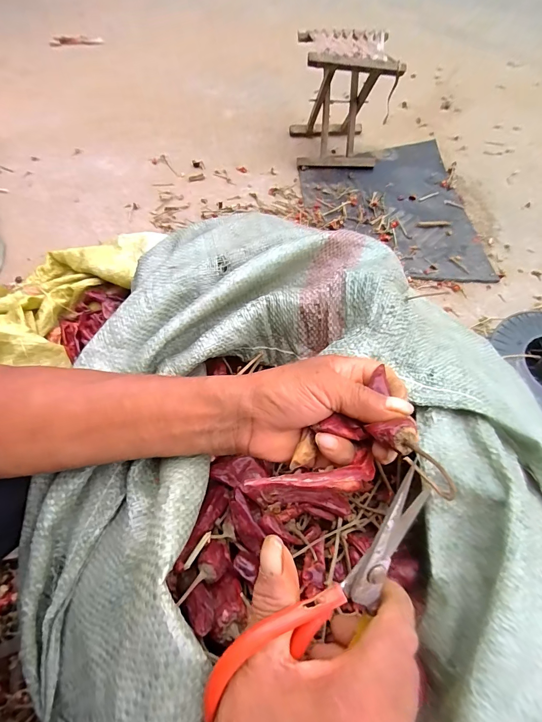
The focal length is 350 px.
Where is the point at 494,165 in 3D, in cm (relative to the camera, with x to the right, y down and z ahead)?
(82.8, -72.7, 130.7)

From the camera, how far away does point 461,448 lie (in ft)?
0.90

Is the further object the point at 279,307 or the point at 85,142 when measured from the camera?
the point at 85,142

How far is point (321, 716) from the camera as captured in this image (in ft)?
0.52

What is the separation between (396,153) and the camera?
1.35 metres

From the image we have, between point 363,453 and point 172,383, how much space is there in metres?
0.15

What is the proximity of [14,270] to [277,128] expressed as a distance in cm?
99.2

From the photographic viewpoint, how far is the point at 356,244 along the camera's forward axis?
1.346 ft

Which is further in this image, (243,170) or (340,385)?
(243,170)

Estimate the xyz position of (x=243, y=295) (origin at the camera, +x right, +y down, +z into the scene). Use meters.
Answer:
(-0.029, -0.067, 0.365)

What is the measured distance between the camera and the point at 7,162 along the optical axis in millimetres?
1153

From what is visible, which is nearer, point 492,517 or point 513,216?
point 492,517

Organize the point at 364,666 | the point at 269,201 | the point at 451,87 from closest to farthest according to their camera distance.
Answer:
the point at 364,666 < the point at 269,201 < the point at 451,87

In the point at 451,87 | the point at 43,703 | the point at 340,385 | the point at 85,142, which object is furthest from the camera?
the point at 451,87

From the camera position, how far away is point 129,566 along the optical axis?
256 millimetres

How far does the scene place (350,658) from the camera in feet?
0.57

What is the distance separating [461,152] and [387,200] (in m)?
0.46

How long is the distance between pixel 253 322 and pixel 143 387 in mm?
124

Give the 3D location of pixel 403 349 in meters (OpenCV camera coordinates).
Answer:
(0.119, -0.011, 0.316)

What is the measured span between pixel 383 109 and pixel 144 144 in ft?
2.91

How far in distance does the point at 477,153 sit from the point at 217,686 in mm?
1725

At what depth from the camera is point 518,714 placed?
187 mm

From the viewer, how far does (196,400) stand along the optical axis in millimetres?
255
